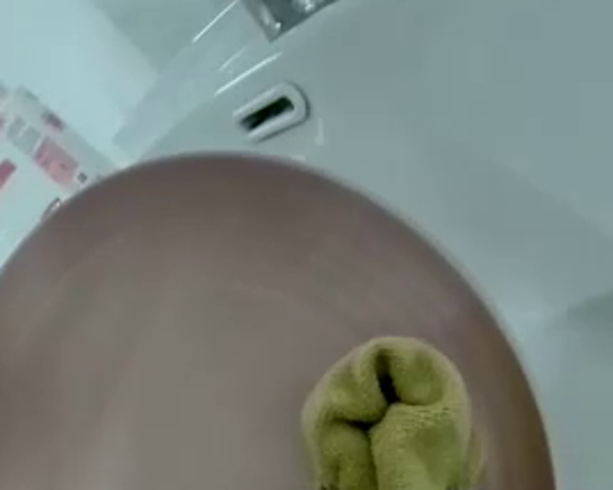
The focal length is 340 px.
> Of the point at (452, 197) and the yellow cloth at (393, 441), which lies nearer to the camera?
the yellow cloth at (393, 441)
> Would you say the point at (329, 74) sits under 0.07 metres away from the camera? Return a boolean.
false
> The yellow cloth at (393, 441) to the point at (538, 126), how far? Measure in metres.
about 0.103 metres
> Compute the depth of the point at (586, 288) in camera coordinates. Measure in metres.
about 0.102 metres
